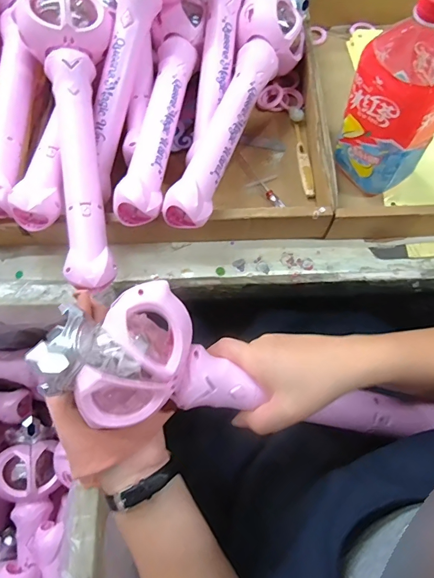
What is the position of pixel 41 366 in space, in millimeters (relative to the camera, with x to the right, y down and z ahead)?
(-121, 53, 279)

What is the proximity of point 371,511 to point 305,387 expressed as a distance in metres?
0.091

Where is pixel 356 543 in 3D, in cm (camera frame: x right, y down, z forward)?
(8.8, 16.1, 25.7)

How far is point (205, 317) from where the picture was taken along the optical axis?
1.878 ft

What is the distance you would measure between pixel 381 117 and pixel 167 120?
0.226 meters

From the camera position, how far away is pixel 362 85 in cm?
38.1

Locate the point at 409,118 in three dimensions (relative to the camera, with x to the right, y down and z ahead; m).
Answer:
(0.179, -0.159, 0.363)

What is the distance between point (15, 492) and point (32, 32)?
1.835 feet

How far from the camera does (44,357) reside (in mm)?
278

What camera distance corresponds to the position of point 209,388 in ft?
1.028

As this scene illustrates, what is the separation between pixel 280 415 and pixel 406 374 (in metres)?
0.113

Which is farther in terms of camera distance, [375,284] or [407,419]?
[375,284]

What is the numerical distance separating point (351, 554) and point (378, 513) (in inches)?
1.22

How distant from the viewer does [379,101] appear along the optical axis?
1.223 ft

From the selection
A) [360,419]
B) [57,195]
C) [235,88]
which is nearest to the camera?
[360,419]

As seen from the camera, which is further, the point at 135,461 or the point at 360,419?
the point at 360,419

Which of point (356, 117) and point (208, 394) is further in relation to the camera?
point (356, 117)

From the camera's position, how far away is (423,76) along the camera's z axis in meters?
0.402

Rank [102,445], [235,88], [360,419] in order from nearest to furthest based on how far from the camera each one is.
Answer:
[102,445] → [360,419] → [235,88]

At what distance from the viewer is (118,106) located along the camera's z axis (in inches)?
18.09

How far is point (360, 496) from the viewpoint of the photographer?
284 mm

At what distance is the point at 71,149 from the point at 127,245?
123 mm

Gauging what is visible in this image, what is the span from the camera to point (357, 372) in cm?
32.4
